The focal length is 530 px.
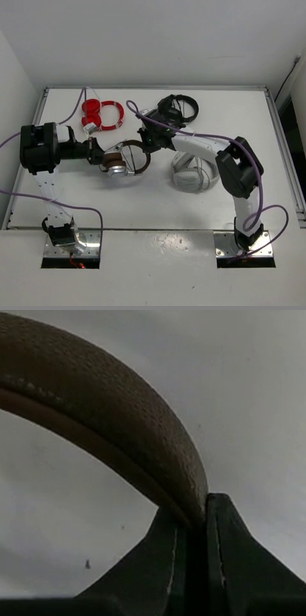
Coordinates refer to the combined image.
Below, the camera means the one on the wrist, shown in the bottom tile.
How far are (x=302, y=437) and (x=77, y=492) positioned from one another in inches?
4.28

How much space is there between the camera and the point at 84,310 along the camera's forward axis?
9.10 inches

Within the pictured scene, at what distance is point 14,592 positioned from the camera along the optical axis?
0.933 ft

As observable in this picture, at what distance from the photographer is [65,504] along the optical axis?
0.855ft

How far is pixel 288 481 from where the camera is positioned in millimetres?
225

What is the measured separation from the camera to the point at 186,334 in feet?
0.725

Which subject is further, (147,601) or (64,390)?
(64,390)

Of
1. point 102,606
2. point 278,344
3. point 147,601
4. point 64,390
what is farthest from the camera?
point 278,344

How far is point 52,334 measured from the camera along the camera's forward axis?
4.43 inches

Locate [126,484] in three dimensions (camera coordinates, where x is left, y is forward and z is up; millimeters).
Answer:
(12, 248, -10)

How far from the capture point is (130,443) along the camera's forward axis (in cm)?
10.9

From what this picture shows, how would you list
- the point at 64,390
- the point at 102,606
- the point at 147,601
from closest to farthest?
1. the point at 102,606
2. the point at 147,601
3. the point at 64,390

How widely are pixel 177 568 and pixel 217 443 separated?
0.143 m

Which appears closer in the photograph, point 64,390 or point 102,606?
point 102,606

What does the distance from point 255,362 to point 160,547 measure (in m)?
0.134

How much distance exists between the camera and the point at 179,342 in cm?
22.3

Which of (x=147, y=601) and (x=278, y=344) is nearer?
(x=147, y=601)

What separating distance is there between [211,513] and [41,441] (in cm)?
15.0

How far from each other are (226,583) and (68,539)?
0.626 feet

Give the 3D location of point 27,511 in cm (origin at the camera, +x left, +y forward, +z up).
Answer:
(6.1, 26.8, -2.3)

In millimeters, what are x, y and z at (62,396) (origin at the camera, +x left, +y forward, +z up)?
(18, 106, 13)

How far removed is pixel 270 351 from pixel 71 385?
0.419ft

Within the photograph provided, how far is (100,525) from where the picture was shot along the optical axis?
0.848 feet
